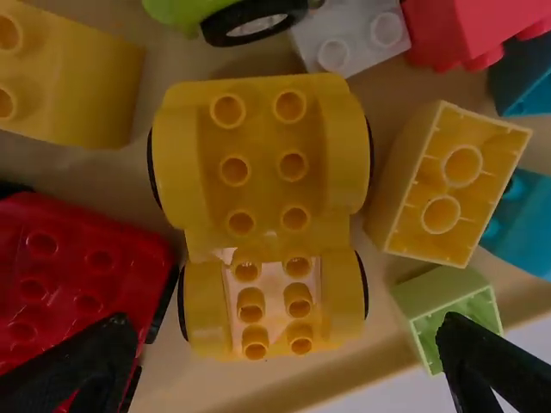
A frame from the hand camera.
Swinging the camera left or right: which one points it more at the blue brick located at [526, 224]?
Answer:
Right.
If the blue brick located at [526, 224] shifted slightly left in the frame, would the horizontal distance between the blue brick located at [526, 224] and the grey brick located at [353, 34] shrink?
Answer:
Yes.
In pixel coordinates where y counts downward from the top row, which of the upturned yellow brick located at [448, 182] or the red brick located at [473, 31] has the larger y value?
Answer:
The upturned yellow brick.
Measuring in pixels up from the bottom edge of the photo, is the blue brick located at [526, 224] at a lesser height than the grey brick located at [353, 34]?
Answer:
Yes.
When a scanner sweeps this picture from top to bottom, does it reach the red brick located at [473, 31] earlier than the upturned yellow brick located at [448, 182]?
Answer:
Yes.
From the camera's view, which of left or right makes the statement 'the grey brick located at [353, 34] lies to the ___ of the red brick located at [473, 31]' true?
Answer:
Left.
